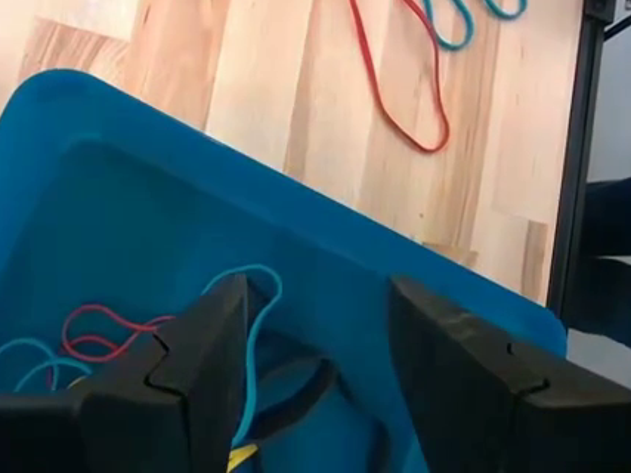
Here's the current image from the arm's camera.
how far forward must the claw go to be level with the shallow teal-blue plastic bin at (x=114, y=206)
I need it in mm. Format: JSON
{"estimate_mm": 115}

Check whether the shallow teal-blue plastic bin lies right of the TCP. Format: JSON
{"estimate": false}

